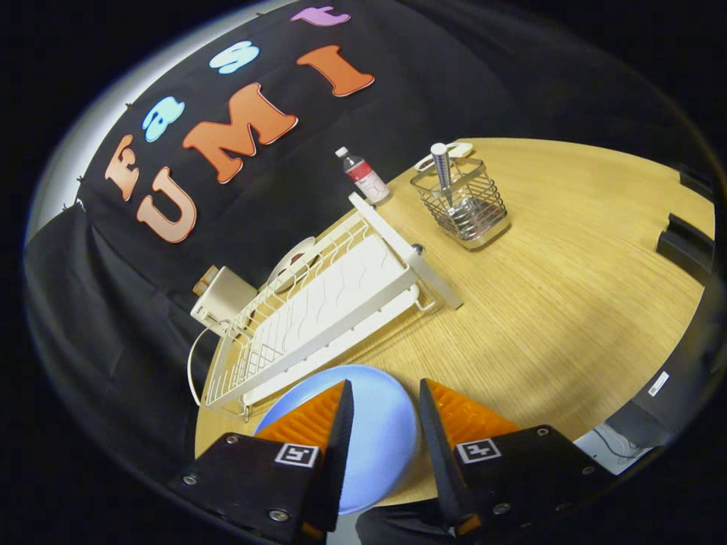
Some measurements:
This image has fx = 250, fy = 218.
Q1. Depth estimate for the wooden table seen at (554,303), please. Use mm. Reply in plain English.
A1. The wooden table seen at (554,303) appears at a camera distance of 163 mm.

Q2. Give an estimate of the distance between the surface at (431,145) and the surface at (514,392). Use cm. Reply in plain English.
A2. The segment joining the surface at (431,145) and the surface at (514,392) has a length of 80.7 cm.

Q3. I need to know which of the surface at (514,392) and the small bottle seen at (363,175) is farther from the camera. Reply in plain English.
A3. From the camera's viewpoint, the farther of the surface at (514,392) and the small bottle seen at (363,175) is the small bottle seen at (363,175).

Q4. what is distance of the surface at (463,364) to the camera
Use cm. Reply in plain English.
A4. The camera sees the surface at (463,364) at a depth of 18.6 cm.

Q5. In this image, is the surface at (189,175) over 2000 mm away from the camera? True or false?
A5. false

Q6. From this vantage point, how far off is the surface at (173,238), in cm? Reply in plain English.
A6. The surface at (173,238) has a depth from the camera of 76.9 cm.

